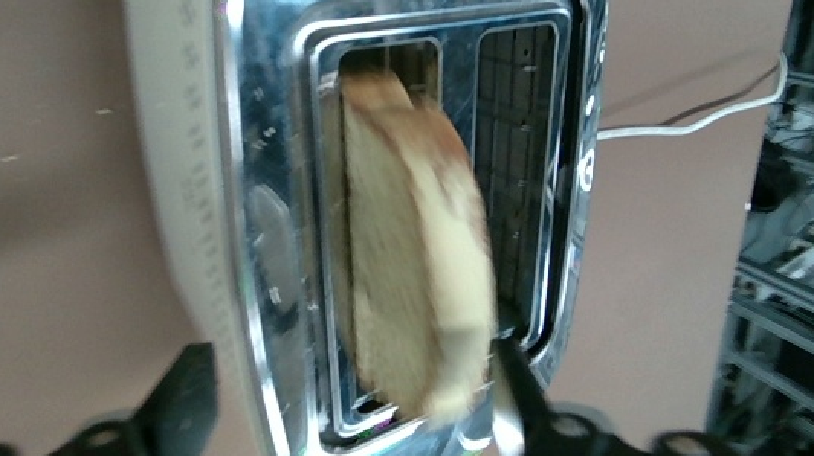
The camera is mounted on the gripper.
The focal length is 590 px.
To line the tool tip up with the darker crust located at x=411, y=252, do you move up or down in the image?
up
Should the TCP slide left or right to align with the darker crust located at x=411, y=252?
right
